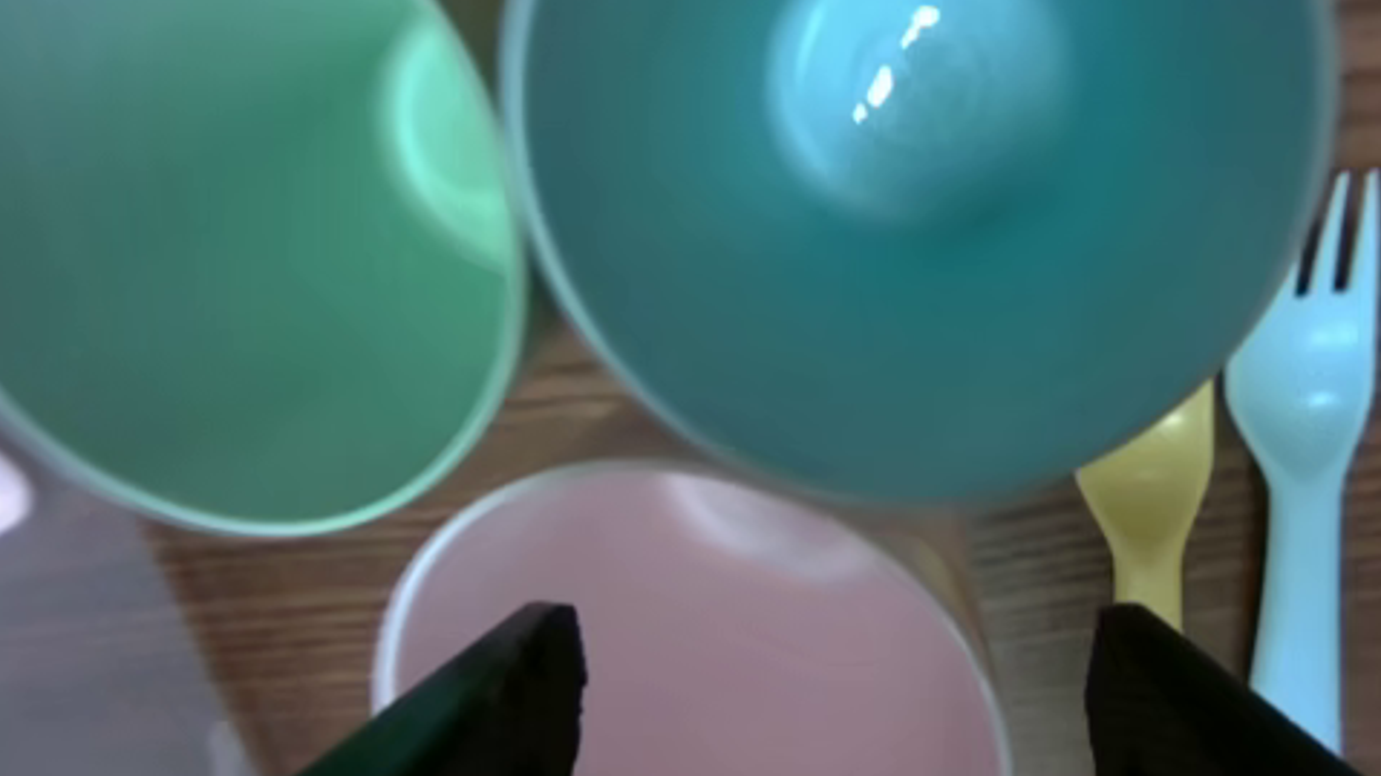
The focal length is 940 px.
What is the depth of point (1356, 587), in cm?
18.3
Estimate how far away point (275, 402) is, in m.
0.124
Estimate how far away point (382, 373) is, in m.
0.134
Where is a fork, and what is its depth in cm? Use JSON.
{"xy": [1304, 362], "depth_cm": 16.5}
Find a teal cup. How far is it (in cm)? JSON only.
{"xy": [921, 67], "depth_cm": 15.6}
